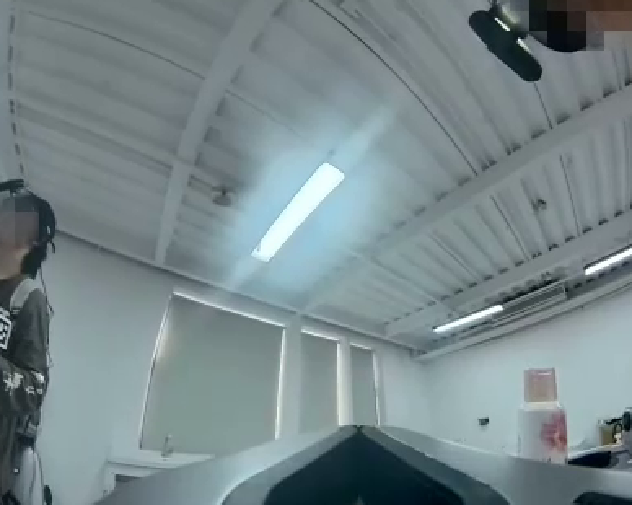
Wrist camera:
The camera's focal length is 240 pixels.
Q1. From this vantage point, how far off is the surface at <267, 223>? Use a full sentence.
A1. Judging by eye, the surface at <267, 223> is 2.5 meters from the camera.

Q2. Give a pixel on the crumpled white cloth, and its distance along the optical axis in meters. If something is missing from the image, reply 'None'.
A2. None

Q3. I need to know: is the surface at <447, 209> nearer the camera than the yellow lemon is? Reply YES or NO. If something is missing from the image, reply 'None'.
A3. None

Q4. Seen from the camera, which is farther off, the bottle or the surface at <318, 261>? Use a full sentence. If something is missing from the image, reply 'None'.
A4. In this photo, of the bottle and the surface at <318, 261>, the more distant one is the surface at <318, 261>.

